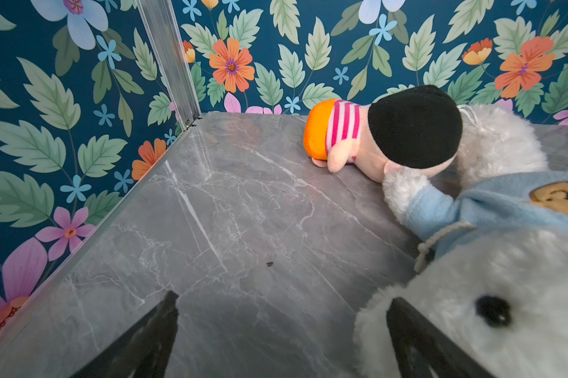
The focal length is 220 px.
Vertical direction from the tool axis to the blue shirt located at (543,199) in wrist view: Up
tool tip to the white plush toy: 89 millimetres
required lateral move for the blue shirt: Right
